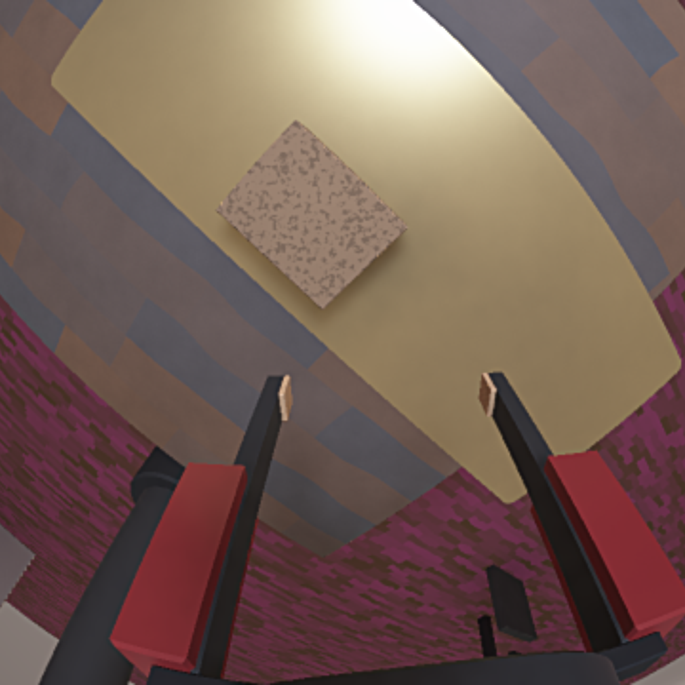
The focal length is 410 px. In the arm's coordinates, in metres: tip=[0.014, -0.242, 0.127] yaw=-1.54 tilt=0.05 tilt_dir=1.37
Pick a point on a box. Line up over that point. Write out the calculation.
Box: pixel (311, 215)
Spot straight below the gripper: (384, 298)
Offset right in the picture ≈ -0.044 m
Offset up in the picture ≈ 0.059 m
Picture right, in the arm's axes = (cos(yaw), sin(yaw)) = (cos(-1.54), sin(-1.54)) = (0.031, -1.000)
Picture up, in the arm's axes = (-sin(yaw), cos(yaw)) = (1.000, 0.031)
Move = offset right × picture right + offset up × picture up = -0.044 × (0.031, -1.000) + 0.059 × (1.000, 0.031) = (0.058, 0.046) m
Target = tip + move = (0.014, -0.242) + (0.058, 0.046) = (0.072, -0.196) m
Length of the move = √(0.058² + 0.046²) = 0.074 m
Lined up before moving (within 0.02 m)? 0.074 ≥ 0.02, so no
